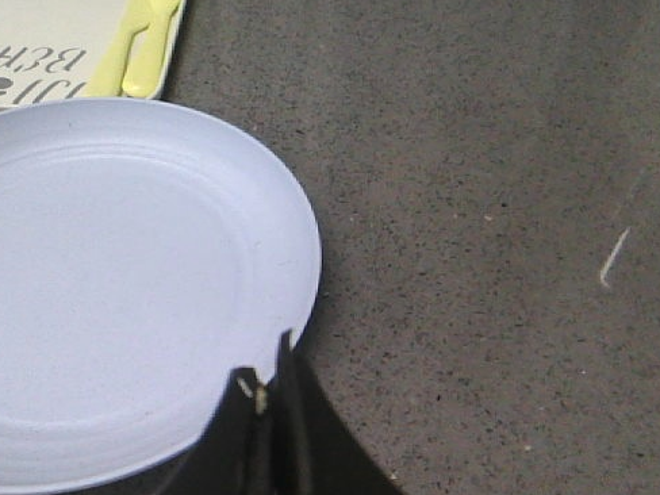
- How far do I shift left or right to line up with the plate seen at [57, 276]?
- 0.104 m left
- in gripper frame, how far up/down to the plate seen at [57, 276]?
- 0.065 m down
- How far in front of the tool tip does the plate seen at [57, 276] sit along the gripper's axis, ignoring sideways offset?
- 0.202 m
